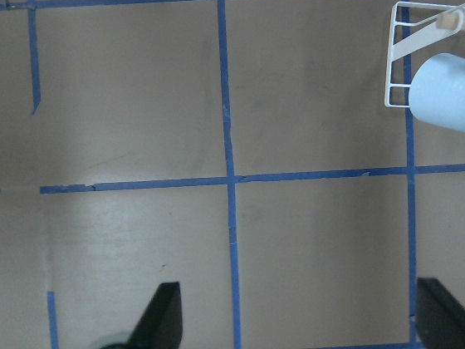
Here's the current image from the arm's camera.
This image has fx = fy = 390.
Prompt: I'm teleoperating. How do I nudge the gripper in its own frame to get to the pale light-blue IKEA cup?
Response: 167 mm to the right / 86 mm up / 214 mm forward

